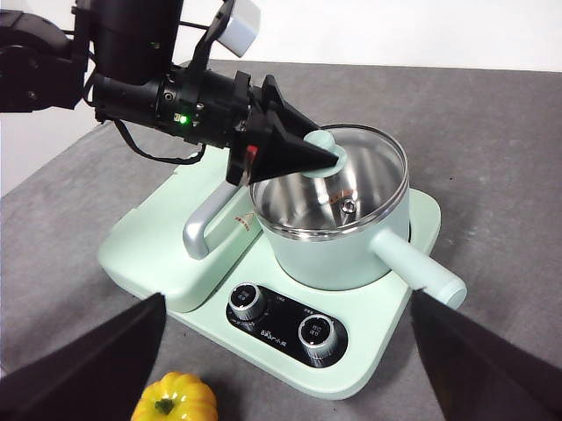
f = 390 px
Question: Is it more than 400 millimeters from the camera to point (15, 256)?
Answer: yep

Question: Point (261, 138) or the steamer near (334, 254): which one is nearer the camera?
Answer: point (261, 138)

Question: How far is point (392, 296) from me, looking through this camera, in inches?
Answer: 14.9 inches

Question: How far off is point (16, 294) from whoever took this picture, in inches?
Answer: 23.3 inches

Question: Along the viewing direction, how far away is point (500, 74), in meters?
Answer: 0.668 meters

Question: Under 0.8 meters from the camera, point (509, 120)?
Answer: yep

